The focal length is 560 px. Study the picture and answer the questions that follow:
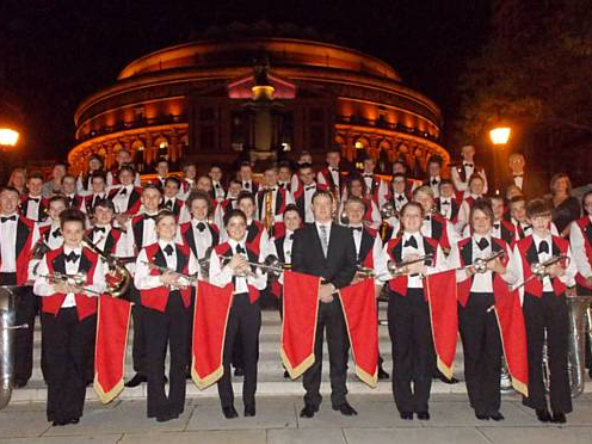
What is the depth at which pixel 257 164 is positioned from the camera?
18586 millimetres

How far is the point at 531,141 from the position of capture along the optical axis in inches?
1056

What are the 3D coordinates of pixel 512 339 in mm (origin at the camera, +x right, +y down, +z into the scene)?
(2630, 1428, 6847)

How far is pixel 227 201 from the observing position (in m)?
11.1

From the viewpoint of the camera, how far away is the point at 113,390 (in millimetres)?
6918

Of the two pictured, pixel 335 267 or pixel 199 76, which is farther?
pixel 199 76

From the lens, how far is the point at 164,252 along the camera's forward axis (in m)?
6.82

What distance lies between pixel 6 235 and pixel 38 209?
2.82 metres

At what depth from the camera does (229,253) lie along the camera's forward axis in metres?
6.94

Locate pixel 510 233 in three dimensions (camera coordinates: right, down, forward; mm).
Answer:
(3268, 173, 8604)

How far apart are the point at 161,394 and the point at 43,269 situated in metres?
2.03

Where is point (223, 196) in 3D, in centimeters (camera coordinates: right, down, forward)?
(-169, -60, 1305)

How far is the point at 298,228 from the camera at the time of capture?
776 centimetres

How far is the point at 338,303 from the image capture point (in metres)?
7.05

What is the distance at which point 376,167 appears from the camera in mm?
79577

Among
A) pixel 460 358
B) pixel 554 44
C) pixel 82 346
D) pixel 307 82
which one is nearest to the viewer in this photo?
pixel 82 346

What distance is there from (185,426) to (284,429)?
1.15m

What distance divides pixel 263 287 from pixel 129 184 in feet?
18.1

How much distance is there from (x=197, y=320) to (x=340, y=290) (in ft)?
5.98

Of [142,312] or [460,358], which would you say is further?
[460,358]

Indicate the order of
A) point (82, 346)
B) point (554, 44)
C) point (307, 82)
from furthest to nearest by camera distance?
point (307, 82) > point (554, 44) > point (82, 346)

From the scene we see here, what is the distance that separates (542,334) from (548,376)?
589 millimetres

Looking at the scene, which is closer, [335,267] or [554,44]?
[335,267]
